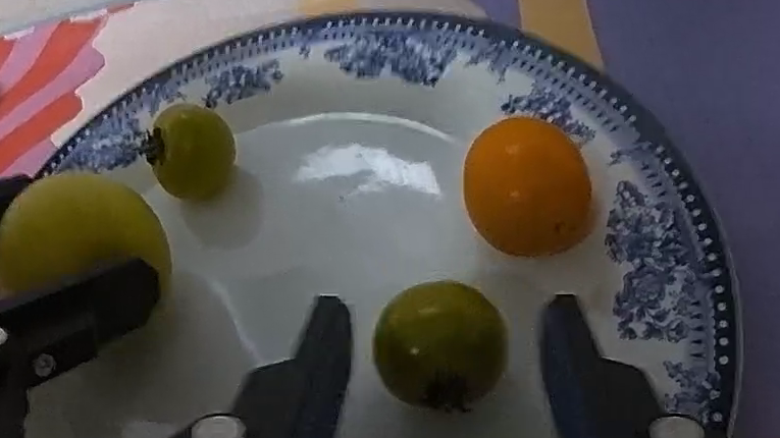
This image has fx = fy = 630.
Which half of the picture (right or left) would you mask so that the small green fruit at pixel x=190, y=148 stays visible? right
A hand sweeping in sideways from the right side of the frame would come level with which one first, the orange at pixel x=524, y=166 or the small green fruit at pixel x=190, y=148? the orange
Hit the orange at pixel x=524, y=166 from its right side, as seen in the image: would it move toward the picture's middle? yes
